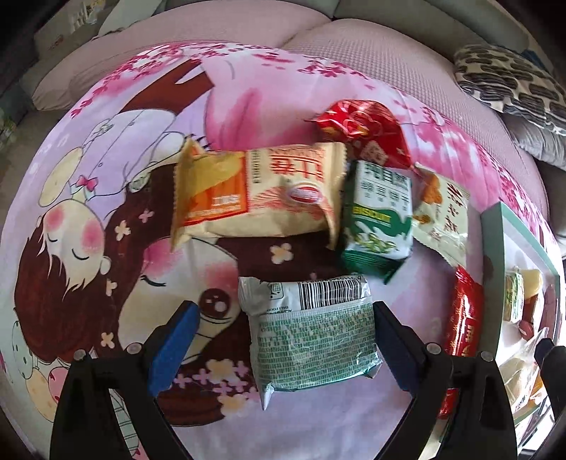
Question: Estimate the real-world distance between the spot at pixel (392, 260) and the pink cartoon blanket seen at (105, 176). Round it.
Answer: around 21 centimetres

Question: distance camera the spot at pixel (148, 183)
Round it.
Answer: around 13 centimetres

Question: Is the spot at pixel (256, 150) at a shallower depth than the pink cartoon blanket seen at (105, 176)?
Answer: yes

Question: How far would I have to move to get from the green-and-white snack packet seen at (311, 335) to the spot at pixel (410, 230) in a straight line? Round it.
Answer: around 8 centimetres

Question: In this picture, how far from the camera is the green-and-white snack packet seen at (311, 335)? Round it.
Answer: around 9 centimetres

Question: Estimate how far from the lens the spot at pixel (392, 260) is. Round it.
Answer: around 11 centimetres

Question: The spot at pixel (279, 421) to the spot at pixel (171, 272), how far? Round it.
Answer: around 11 centimetres

Question: nearer the camera? the spot at pixel (452, 285) or the spot at pixel (279, 421)
Answer: the spot at pixel (279, 421)

